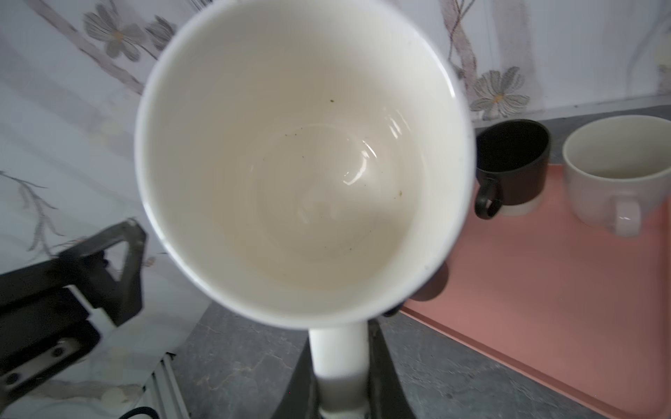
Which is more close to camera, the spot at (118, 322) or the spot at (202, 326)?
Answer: the spot at (118, 322)
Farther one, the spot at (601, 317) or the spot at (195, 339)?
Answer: the spot at (195, 339)
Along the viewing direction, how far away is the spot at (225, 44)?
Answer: approx. 6.1cm
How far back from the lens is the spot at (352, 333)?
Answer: approx. 6.7cm
